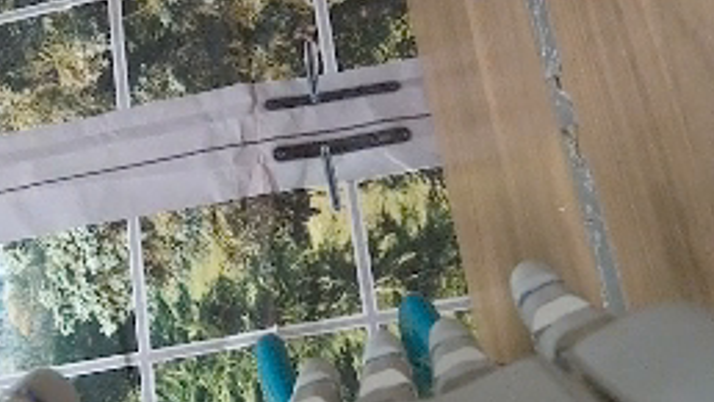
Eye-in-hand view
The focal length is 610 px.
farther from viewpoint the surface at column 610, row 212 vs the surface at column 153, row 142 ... the surface at column 153, row 142
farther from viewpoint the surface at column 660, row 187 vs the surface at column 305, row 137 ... the surface at column 305, row 137
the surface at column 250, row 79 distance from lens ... 58.0 cm
